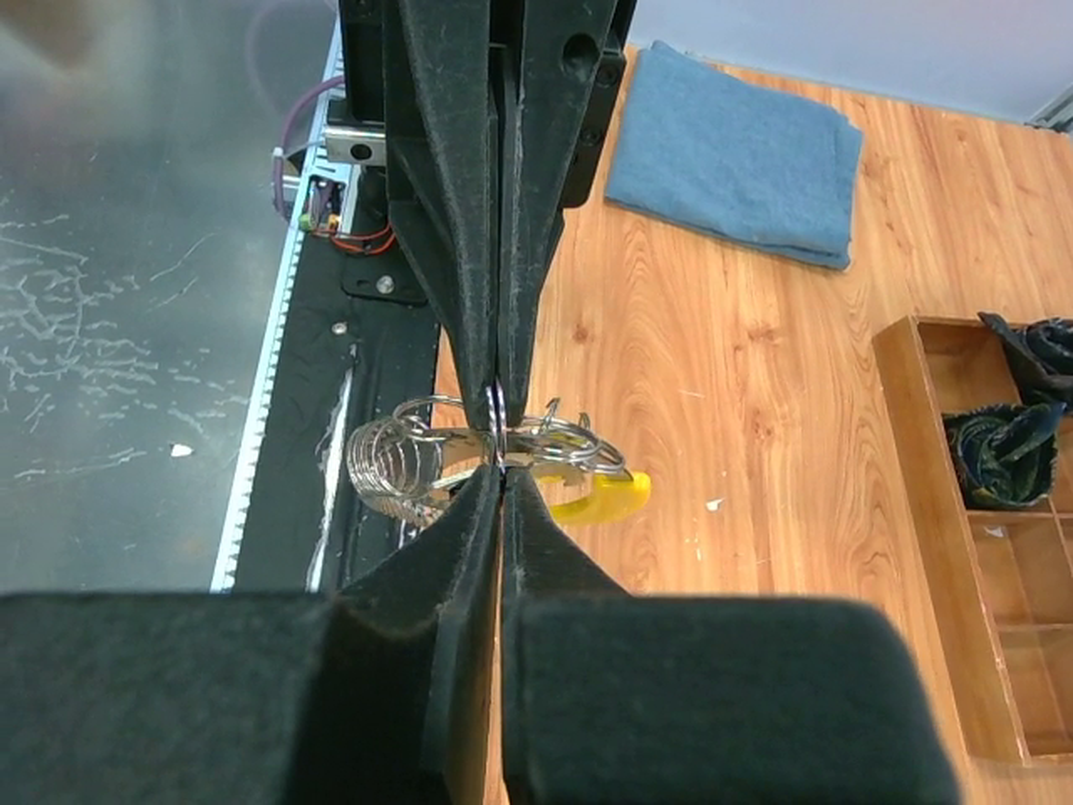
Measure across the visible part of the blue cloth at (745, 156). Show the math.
Physical span: about 23.5 cm
Edge pixels: (625, 119), (852, 190)
Span in pixels = sqrt((852 - 625)^2 + (190 - 119)^2) = 238 px
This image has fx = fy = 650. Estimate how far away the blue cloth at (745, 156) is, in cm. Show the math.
Distance from the camera = focal length * physical span / span in pixels = 650 * 23.5 / 238 = 64.2 cm
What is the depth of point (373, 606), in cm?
7.3
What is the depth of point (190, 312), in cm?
48.7
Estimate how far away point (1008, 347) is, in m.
0.536
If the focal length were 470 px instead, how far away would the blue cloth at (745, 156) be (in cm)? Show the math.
Distance from the camera = focal length * physical span / span in pixels = 470 * 23.5 / 238 = 46.4 cm
